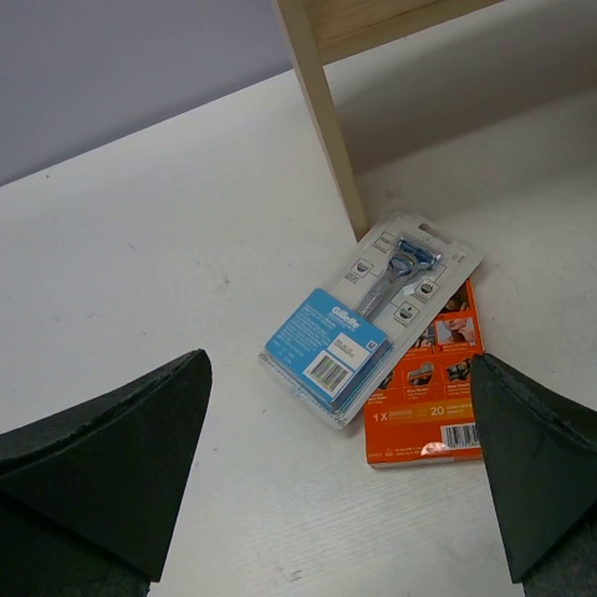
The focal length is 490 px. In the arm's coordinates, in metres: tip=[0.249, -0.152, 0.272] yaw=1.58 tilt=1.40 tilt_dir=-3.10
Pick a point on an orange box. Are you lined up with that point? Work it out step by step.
Orange box: pixel (417, 416)
Spot straight below the gripper: (413, 491)
Error right in the picture: about 0.006 m
Error up in the picture: about 0.050 m
Picture right, in the arm's axes = (cos(yaw), sin(yaw)) = (cos(1.58), sin(1.58)) = (-0.009, 1.000)
Picture up, in the arm's axes = (-sin(yaw), cos(yaw)) = (-1.000, -0.009)
Move = error right * picture right + error up * picture up = 0.006 * (-0.009, 1.000) + 0.050 * (-1.000, -0.009) = (-0.050, 0.006) m
New position = tip + move = (0.249, -0.152) + (-0.050, 0.006) = (0.199, -0.146) m
Length of the move = sqrt((-0.050)^2 + 0.006^2) = 0.050 m
Lined up (within 0.02 m)? 0.050 >= 0.02, so no
